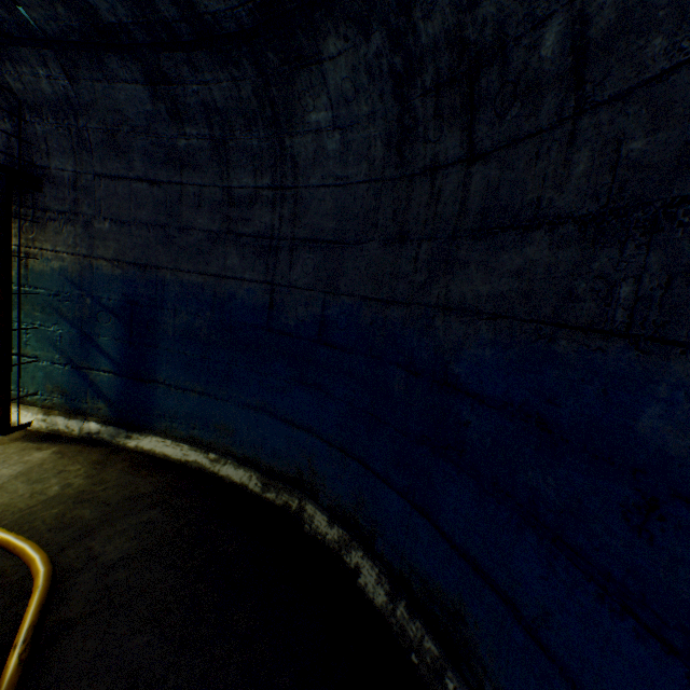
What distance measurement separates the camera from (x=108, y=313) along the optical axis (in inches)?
118

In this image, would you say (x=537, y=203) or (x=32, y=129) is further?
(x=32, y=129)

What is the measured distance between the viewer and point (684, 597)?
2.47 ft

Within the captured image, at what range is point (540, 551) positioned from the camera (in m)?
1.12

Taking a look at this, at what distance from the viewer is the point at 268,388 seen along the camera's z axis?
2623 mm

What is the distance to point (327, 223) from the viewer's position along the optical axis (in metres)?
2.26

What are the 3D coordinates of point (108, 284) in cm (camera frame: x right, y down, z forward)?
(-203, -52, 295)

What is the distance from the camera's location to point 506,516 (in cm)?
126

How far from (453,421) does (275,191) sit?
1961 millimetres

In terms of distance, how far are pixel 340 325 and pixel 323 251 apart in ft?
1.66

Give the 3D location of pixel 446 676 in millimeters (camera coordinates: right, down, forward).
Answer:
(420, 1366, 1422)

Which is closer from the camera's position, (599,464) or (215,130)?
(599,464)

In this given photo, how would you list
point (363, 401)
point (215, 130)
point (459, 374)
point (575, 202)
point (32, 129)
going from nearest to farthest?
point (575, 202)
point (459, 374)
point (363, 401)
point (215, 130)
point (32, 129)

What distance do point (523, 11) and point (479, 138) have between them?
1.29 feet

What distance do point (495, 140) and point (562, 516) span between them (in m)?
1.40

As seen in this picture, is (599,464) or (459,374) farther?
(459,374)

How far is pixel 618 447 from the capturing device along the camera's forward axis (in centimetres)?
92

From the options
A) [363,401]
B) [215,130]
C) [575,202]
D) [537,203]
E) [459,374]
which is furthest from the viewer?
[215,130]

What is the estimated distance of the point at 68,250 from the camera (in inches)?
116

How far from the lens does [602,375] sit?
98 cm

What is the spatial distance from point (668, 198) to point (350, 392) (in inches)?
64.8

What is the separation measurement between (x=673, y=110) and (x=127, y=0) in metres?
2.70

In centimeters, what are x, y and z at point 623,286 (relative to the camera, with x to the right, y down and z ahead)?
(77, -16, 95)
